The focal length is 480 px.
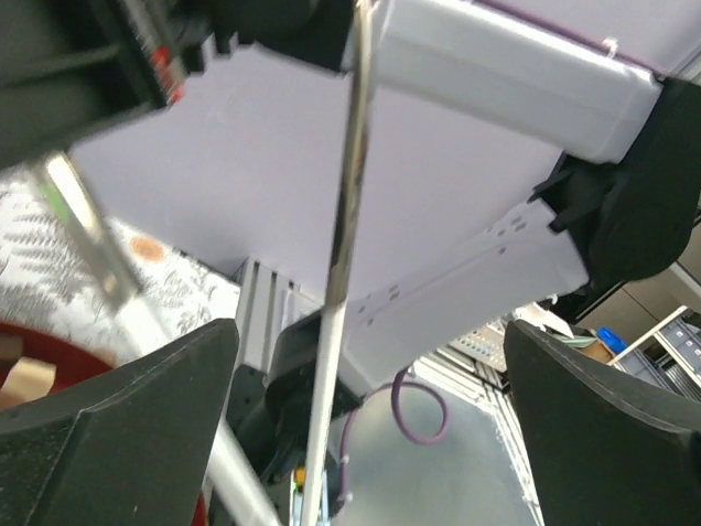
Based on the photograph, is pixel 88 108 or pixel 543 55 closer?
pixel 88 108

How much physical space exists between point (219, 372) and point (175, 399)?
30 millimetres

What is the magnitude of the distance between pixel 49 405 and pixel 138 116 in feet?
0.441

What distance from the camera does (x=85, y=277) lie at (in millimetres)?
479

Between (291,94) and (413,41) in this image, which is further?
(291,94)

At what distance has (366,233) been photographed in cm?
69.6

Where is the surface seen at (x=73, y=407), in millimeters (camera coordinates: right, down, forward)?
(-47, 25, 83)

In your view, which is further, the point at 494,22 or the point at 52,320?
the point at 52,320

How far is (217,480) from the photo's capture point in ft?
0.653

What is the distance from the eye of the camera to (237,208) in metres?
0.657

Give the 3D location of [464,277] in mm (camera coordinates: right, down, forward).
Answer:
(81, 10, 331)

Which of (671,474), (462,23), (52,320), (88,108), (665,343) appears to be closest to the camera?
(671,474)

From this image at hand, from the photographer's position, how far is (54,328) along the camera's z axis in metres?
0.416

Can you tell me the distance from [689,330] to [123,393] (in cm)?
439.0

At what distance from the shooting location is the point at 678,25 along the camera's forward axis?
1.864 ft

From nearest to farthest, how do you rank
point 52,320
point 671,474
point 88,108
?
1. point 671,474
2. point 88,108
3. point 52,320

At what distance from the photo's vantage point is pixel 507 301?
33.2 centimetres

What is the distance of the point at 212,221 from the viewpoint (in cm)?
66.2

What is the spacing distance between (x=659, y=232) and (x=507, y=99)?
0.131 meters

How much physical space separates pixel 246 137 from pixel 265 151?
0.029 meters

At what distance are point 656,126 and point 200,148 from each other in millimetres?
508

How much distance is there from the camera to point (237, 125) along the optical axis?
0.599 m

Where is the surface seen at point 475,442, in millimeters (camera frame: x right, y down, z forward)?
(197, 282, 729)
